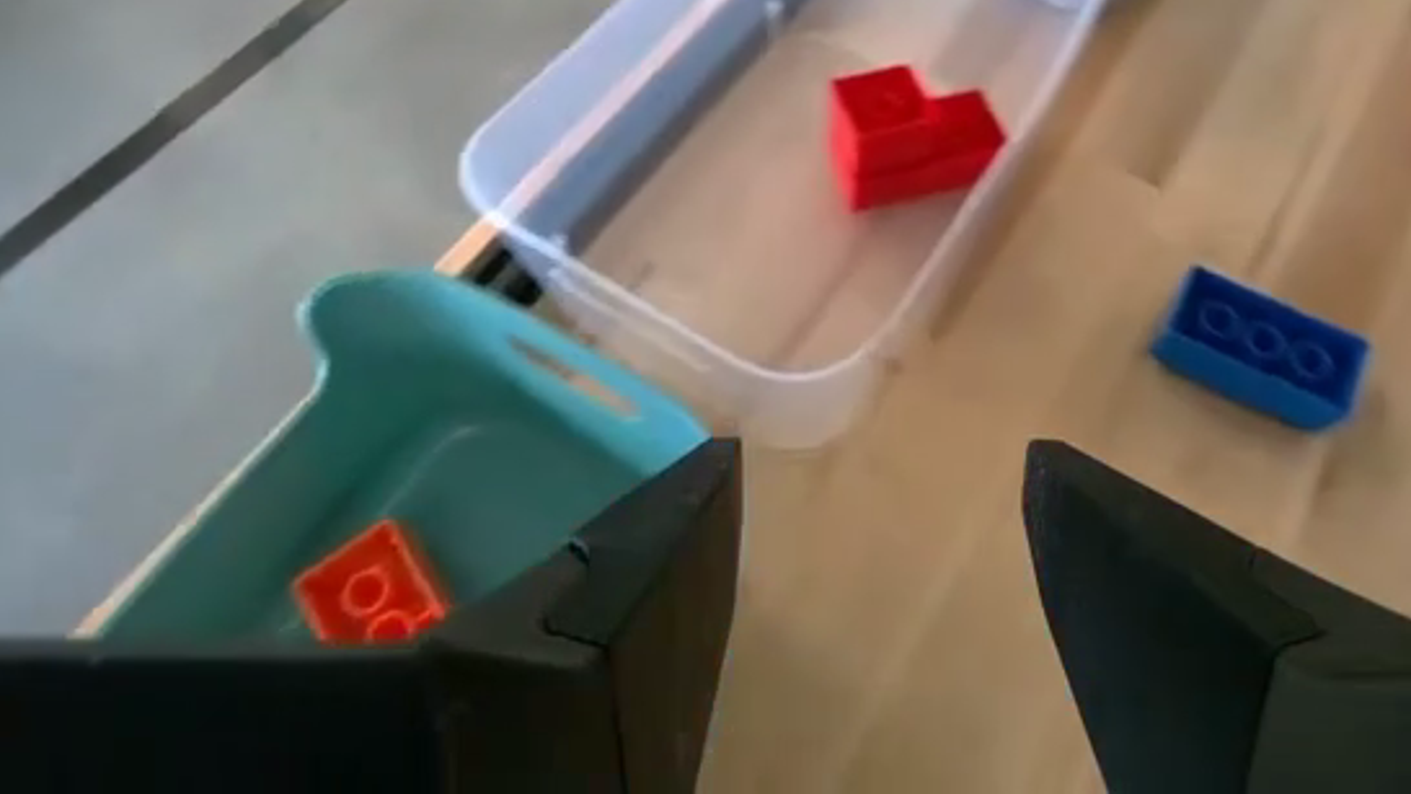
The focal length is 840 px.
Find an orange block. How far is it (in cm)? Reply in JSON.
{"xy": [373, 588], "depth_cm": 25.0}
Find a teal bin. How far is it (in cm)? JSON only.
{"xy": [484, 417], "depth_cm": 28.3}
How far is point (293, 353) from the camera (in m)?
1.247
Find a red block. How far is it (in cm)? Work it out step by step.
Location: (908, 130)
Edges: (899, 66), (928, 195)
Size in the image = sqrt((928 - 899)^2 + (195 - 66)^2) = 132 px
Physical size: about 4.9 cm
Distance from the camera = focal length * physical size / size in the image = 840 * 4.9 / 132 = 31.2 cm
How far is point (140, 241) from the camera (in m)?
1.341
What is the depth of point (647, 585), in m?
0.067
